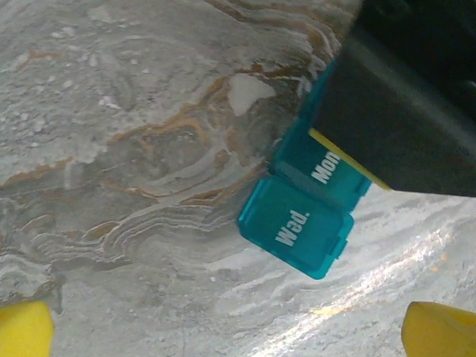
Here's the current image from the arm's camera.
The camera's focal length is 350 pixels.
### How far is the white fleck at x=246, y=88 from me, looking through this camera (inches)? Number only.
6.5

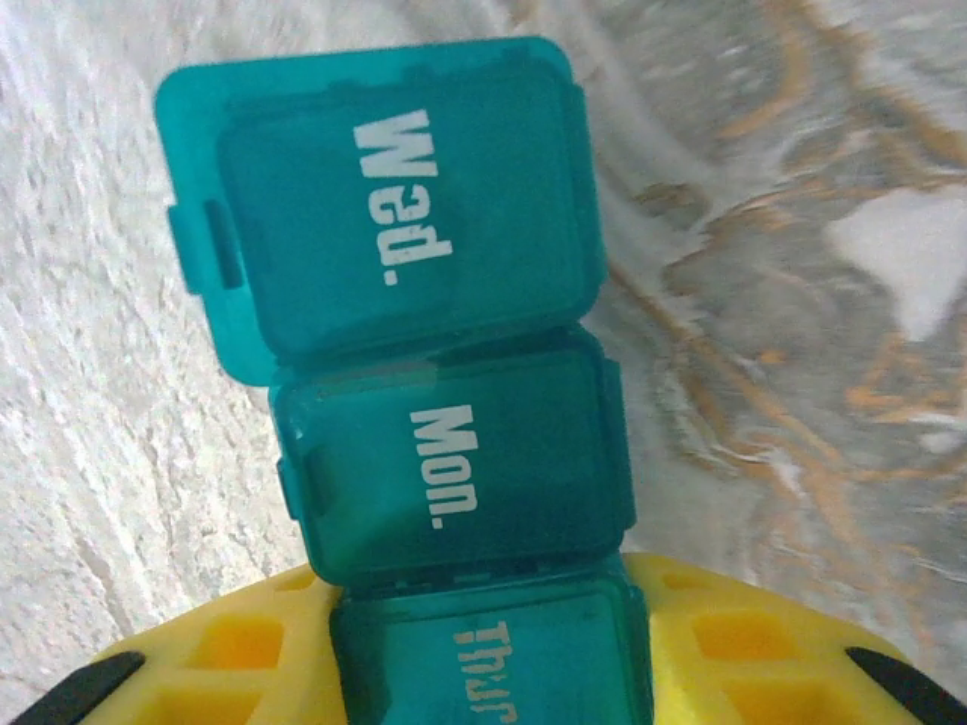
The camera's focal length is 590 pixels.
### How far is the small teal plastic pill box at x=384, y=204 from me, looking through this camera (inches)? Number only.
2.4

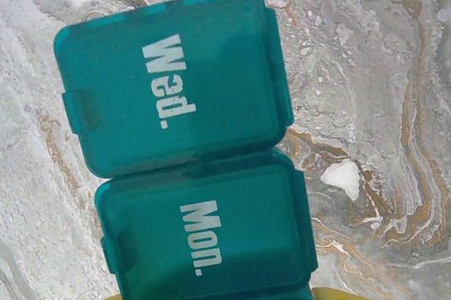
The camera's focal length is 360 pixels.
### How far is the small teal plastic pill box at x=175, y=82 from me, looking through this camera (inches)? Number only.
2.5

